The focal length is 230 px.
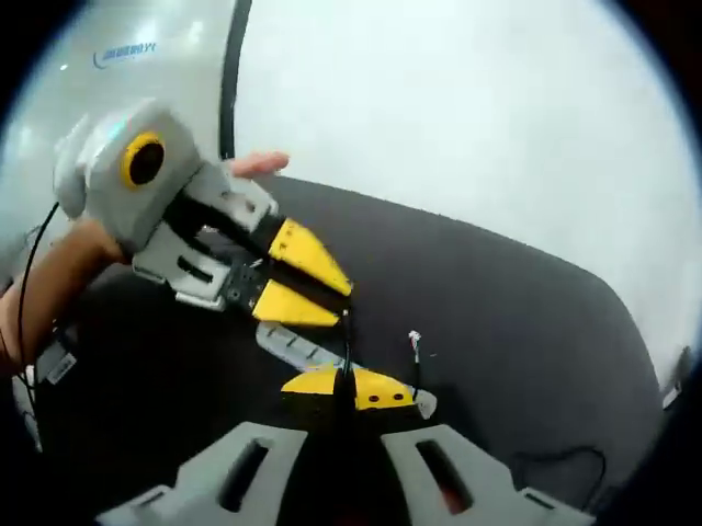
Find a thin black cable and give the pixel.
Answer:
[562,456]

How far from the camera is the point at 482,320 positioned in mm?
183

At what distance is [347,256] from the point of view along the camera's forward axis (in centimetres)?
26.3

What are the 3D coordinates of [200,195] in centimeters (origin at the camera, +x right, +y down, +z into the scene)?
(-9.3, -4.2, 11.9)

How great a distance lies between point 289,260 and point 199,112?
2.895ft

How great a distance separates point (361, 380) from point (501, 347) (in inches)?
5.42

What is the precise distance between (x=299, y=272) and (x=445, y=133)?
0.426 m

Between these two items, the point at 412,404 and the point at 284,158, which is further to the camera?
the point at 284,158

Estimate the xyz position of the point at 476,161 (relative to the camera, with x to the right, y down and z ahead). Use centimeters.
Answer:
(24.9, -19.8, 37.4)

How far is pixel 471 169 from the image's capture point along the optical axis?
1.270ft

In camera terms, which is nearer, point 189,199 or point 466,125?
point 189,199

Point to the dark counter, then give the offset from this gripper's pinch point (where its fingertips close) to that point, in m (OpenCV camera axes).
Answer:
(495, 296), offset (0.148, -0.018, 0.088)

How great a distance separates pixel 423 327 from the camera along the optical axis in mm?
176

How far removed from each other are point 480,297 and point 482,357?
0.277 ft

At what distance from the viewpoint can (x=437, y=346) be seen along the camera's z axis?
0.516 feet

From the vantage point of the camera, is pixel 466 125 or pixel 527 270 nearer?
pixel 527 270

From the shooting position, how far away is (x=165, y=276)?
0.334 feet

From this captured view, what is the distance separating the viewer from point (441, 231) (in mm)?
367

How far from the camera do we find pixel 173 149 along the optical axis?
8.5cm
